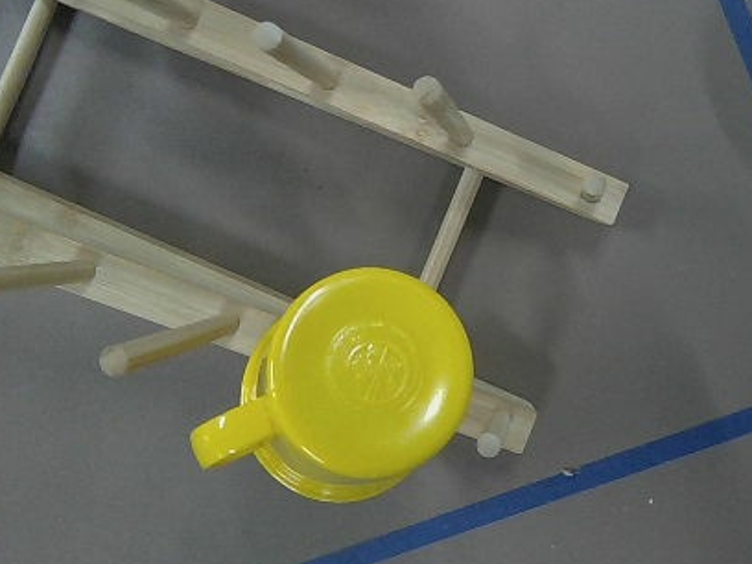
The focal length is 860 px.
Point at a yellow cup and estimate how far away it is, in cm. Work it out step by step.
Position in the image: (360, 382)
Endpoints: (264, 338), (428, 460)
Size in pixels = √((428 − 264)² + (460 − 338)²) = 204 px
Real size ≈ 6.4 cm
Depth = focal length × real size / size in pixels = 860 × 6.4 / 204 = 27.0 cm
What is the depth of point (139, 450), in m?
0.384
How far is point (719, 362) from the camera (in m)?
0.360
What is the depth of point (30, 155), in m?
0.398
